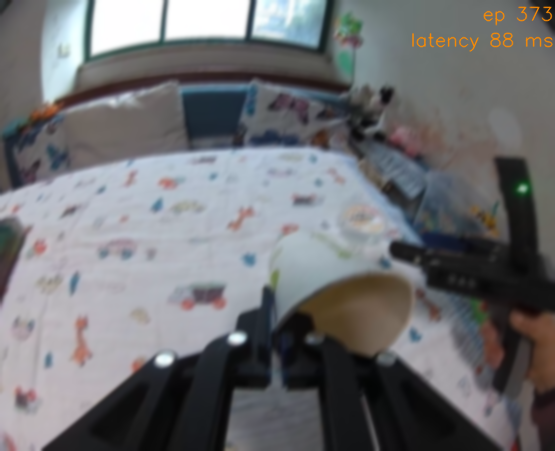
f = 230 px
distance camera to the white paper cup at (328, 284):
8.8 cm.
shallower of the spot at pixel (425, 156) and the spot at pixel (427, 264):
The spot at pixel (427, 264).
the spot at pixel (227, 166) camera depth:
39.8 cm.
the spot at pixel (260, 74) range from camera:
123.5 cm.
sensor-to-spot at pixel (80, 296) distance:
16.7 cm.
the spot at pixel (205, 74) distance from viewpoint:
113.1 cm.
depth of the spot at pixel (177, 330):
17.0 cm.
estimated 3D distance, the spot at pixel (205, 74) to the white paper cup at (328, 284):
147.3 cm.
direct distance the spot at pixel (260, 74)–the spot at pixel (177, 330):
149.3 cm.
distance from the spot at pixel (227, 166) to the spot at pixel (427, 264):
35.0 cm.
